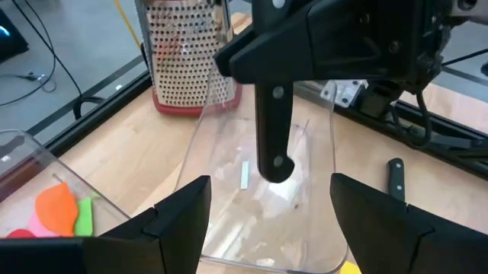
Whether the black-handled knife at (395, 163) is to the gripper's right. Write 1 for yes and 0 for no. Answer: 1
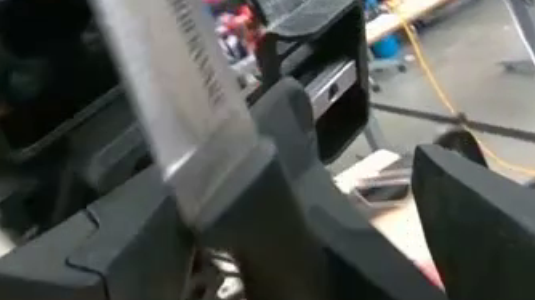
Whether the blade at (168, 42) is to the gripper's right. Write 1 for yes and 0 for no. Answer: 0
